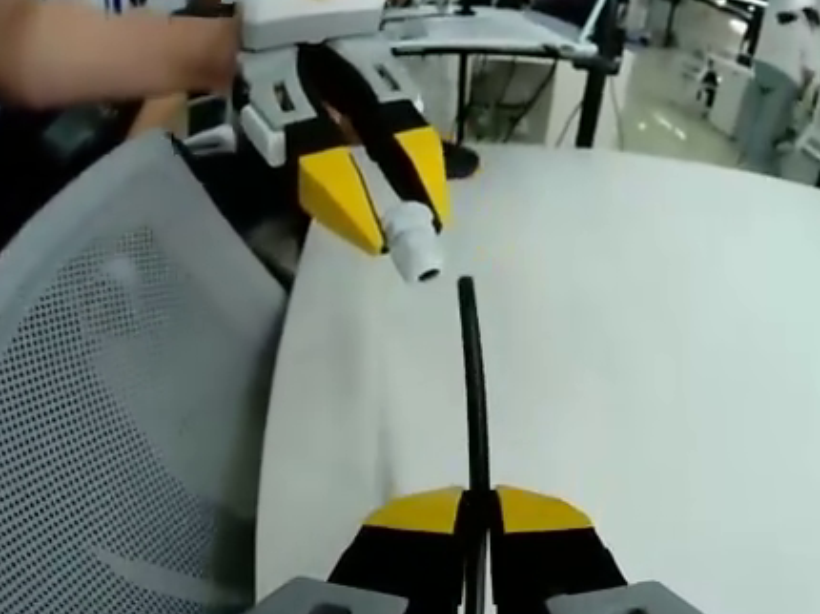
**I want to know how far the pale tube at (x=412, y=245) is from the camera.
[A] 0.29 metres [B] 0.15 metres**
[B] 0.15 metres

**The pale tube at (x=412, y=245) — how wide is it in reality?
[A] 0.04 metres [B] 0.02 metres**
[B] 0.02 metres

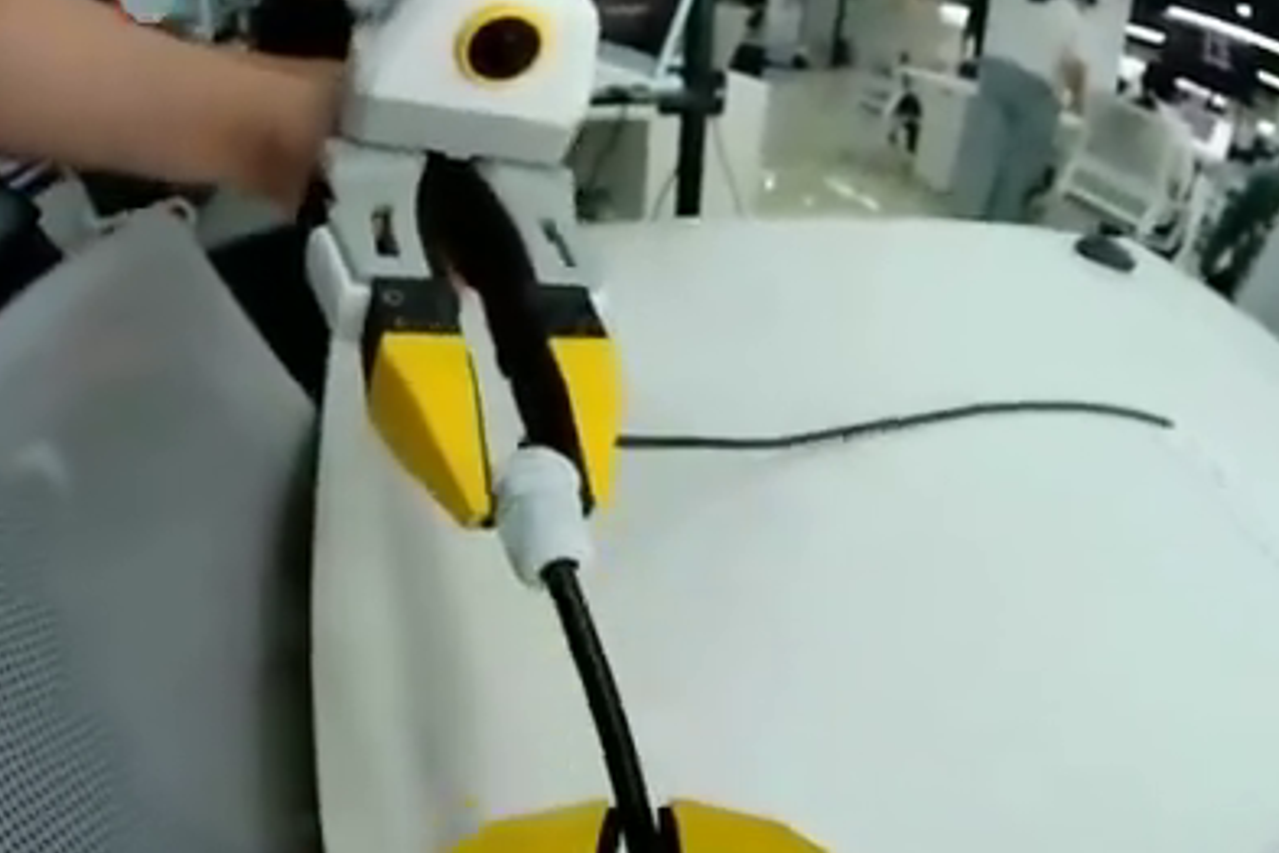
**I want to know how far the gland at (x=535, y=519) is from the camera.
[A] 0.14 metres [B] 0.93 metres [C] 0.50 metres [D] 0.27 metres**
[A] 0.14 metres

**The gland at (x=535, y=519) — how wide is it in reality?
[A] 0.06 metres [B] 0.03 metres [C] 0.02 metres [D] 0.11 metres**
[C] 0.02 metres

